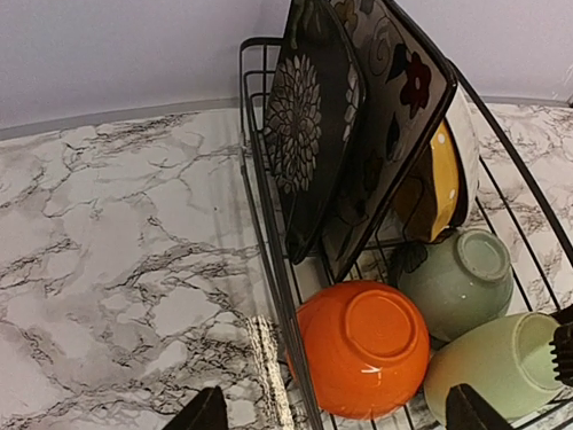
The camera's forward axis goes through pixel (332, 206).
[request] From the spot where the gripper fingertips meet, where is the upside-down pale green mug? I want three numbers in cm, along the camera axes x right, y up, z backward.
[reply] 10.8, -0.6, -21.3
